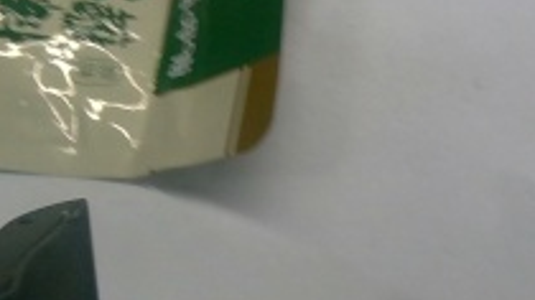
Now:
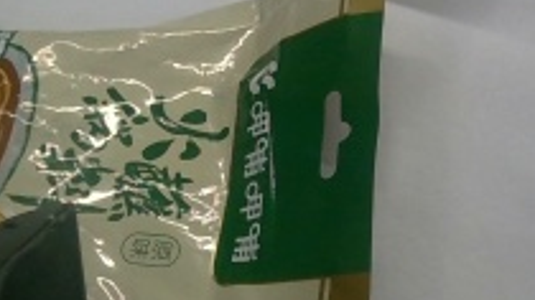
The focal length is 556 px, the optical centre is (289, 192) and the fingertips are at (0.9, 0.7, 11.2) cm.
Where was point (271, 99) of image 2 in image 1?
out of view
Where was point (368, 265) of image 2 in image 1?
[278, 47]
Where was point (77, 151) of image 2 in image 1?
out of view
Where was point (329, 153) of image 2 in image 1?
out of view
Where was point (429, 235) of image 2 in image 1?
[340, 58]
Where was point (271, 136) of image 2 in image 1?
out of view
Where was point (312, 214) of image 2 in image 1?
[235, 22]
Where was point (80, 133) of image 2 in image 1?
out of view
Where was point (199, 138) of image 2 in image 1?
out of view
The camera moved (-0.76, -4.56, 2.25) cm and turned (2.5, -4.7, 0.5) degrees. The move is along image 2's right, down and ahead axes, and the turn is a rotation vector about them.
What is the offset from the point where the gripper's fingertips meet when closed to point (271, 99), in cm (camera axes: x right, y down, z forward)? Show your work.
In image 1: out of view, so can't triangulate
Estimated depth ≈ 15.8 cm
Right of the camera = (x - centre x) × depth / focal length = (271 - 289) × 15.8 / 556 = -0.5 cm
Down from the camera = (y - centre y) × depth / focal length = (99 - 192) × 15.8 / 556 = -2.6 cm
Offset = (right, down, depth) - fingertips = (-0.5, -2.6, 15.8) - (0.9, 0.7, 11.2) = (-1.4, -3.3, 4.6) cm
Between the fingers? no
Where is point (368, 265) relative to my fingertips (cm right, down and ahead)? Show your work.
In image 1: (278, 47)
Lens distortion: small
Corrected for the turn = (278, 47) rotated by (-2.5, 4.7, -0.5) degrees = (322, 72)
Parallax in y = 72 - 265 = -193 px
Pixels from centre = 72 - 192 = -120 px
Depth = (focal length × move down - pixels from centre × move ahead) / parallax = (556 × (-4.56) - (-120) × 2.25) / (-193) = (-2535.36 - (-270)) / (-193) = -2265.36 / (-193) = 11.7 cm
Right of the camera = (x - centre x) × depth / focal length = (368 - 289) × 11.7 / 556 = 1.7 cm
Down from the camera = (y - centre y) × depth / focal length = (265 - 192) × 11.7 / 556 = 1.5 cm
Offset = (right, down, depth) - fingertips = (1.7, 1.5, 11.7) - (0.9, 0.7, 11.2) = (0.8, 0.8, 0.5) cm
Between the fingers? maybe
